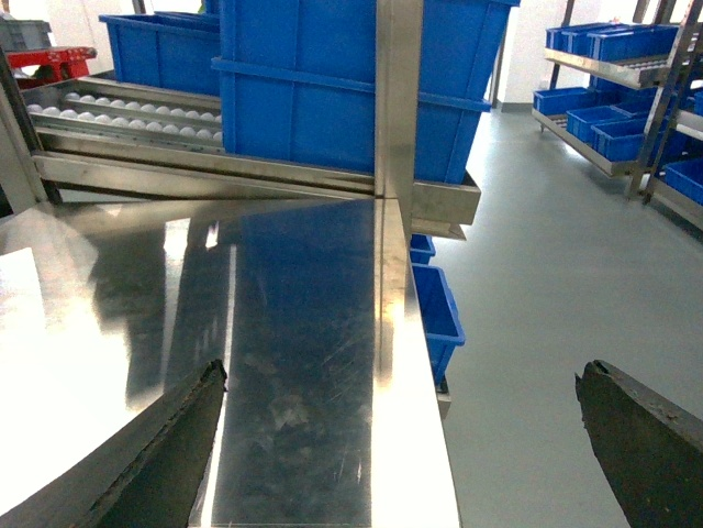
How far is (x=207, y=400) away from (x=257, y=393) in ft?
0.934

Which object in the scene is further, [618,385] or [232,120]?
[232,120]

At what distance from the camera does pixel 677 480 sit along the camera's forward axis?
7.1cm

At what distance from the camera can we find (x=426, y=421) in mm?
341

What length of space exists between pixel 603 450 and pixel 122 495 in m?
0.089

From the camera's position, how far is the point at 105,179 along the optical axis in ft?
2.432

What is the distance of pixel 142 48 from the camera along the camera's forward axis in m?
1.120

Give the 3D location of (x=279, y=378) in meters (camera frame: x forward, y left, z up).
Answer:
(0.379, 0.069, -0.091)

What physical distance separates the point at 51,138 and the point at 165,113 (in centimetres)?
34.2

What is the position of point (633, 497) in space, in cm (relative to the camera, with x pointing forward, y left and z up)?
(8.3, -5.2, -4.3)

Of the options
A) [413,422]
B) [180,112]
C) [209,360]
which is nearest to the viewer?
[413,422]

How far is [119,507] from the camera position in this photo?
0.221ft

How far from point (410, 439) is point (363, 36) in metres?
0.623

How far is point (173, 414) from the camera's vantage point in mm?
81

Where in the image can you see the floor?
[549, 243]

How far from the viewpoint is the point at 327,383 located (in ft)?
1.232

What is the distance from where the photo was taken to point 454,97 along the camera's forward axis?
0.733 metres

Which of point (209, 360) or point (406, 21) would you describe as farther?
point (406, 21)
